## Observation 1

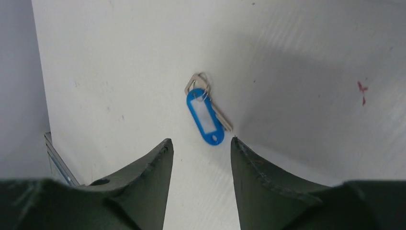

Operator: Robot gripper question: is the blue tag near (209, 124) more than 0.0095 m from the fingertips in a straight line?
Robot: Yes.
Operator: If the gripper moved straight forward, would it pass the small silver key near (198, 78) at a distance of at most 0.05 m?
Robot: Yes.
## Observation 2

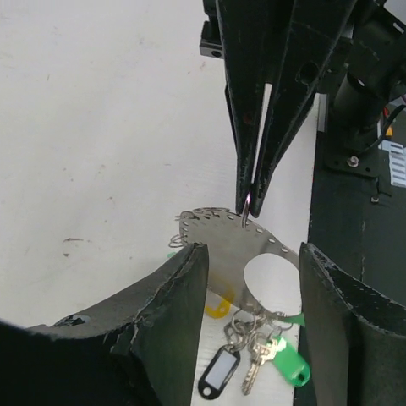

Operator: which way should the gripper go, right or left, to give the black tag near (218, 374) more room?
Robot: right
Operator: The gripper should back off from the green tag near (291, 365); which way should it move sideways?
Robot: left
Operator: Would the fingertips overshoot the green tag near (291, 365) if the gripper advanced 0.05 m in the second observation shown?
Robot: Yes.
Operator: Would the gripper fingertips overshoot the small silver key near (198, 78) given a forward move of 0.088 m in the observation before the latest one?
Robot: Yes.
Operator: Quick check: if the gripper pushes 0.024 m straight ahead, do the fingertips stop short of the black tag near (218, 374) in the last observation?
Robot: No.
